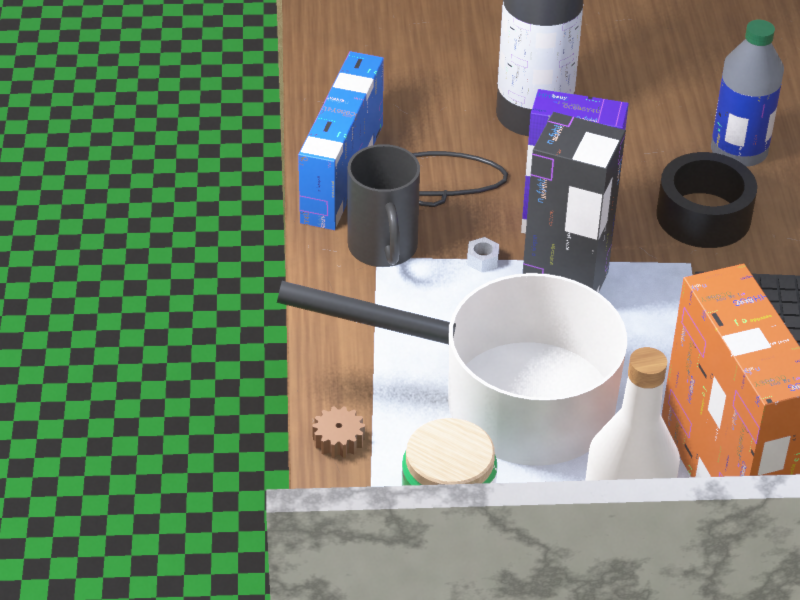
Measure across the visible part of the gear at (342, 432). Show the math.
Actual size ≈ 4.9 cm
Endpoints: (313, 432), (364, 432)
Size in the image = 364 - 313 = 51 px
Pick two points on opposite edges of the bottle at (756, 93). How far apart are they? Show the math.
Actual size ≈ 6.4 cm
Endpoints: (720, 87), (778, 97)
Size in the image = √((778 - 720)² + (97 - 87)²) = 59 px
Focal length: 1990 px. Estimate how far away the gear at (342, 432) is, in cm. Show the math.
Depth = focal length · actual size / size in the image = 1990 · 4.9 / 51 = 191.2 cm
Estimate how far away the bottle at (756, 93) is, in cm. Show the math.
Depth = focal length · actual size / size in the image = 1990 · 6.4 / 59 = 215.9 cm
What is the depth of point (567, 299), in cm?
197.0
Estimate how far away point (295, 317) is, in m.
2.047
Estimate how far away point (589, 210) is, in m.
1.967
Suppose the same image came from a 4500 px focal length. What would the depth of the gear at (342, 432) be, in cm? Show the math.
Depth = focal length · actual size / size in the image = 4500 · 4.9 / 51 = 432.4 cm
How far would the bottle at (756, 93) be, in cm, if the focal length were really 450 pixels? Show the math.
Depth = focal length · actual size / size in the image = 450 · 6.4 / 59 = 48.8 cm
